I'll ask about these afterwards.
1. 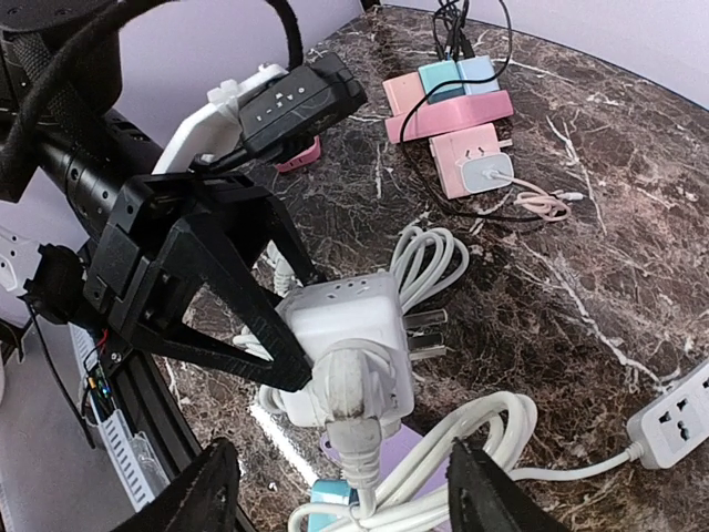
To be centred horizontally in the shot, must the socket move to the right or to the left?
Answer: left
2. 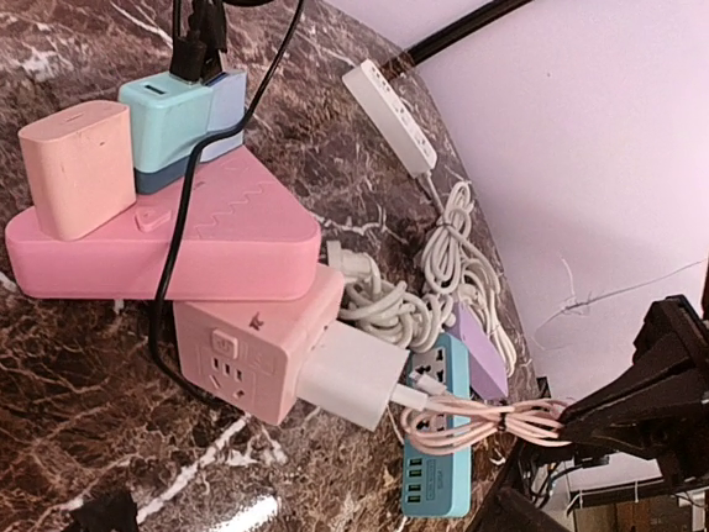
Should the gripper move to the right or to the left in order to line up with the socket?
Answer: left
